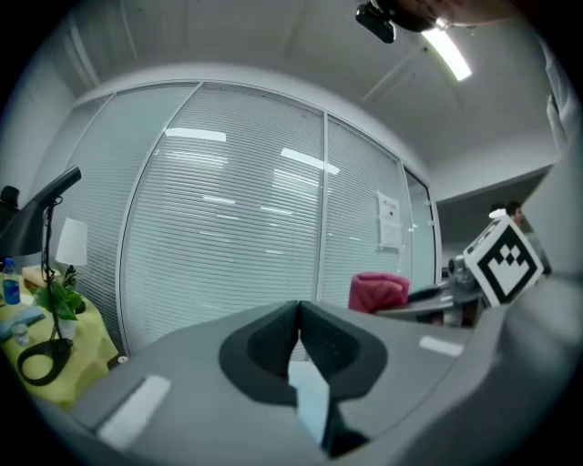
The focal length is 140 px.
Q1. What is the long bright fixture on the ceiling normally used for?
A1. Lighting the room

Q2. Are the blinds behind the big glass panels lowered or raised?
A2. The blinds are lowered.

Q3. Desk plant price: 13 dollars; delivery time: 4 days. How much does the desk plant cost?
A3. 13 dollars

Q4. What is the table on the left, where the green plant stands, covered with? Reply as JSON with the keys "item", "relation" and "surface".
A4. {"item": "green plant", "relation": "on", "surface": "table covered with a yellow-green cloth"}

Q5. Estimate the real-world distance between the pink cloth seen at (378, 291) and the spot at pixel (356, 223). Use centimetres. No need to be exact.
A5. 94 cm

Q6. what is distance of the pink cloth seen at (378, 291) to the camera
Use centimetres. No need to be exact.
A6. 15 cm

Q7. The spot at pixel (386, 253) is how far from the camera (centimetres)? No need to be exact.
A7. 108 cm

